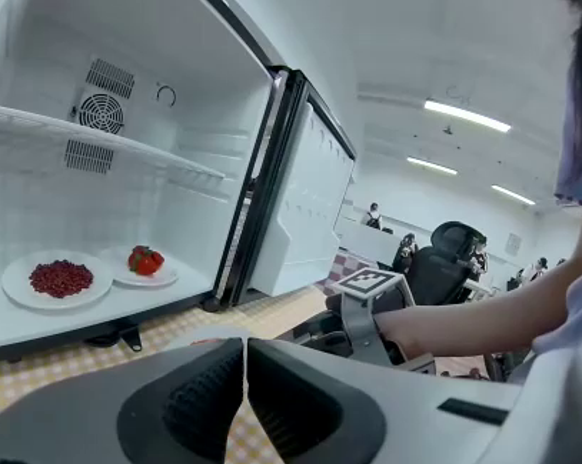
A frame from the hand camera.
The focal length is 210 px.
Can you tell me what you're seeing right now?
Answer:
I see an open refrigerator holding two plates of red food, with my dark gripper fingers in front, a person's arm on the right, and a bright room with people in the background.
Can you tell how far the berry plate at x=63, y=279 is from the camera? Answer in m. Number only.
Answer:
0.183
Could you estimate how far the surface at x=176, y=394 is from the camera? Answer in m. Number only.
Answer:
0.053
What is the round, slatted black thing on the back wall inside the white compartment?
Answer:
It looks like a fan vent.
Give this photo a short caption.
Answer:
Open fridge with plated fruit
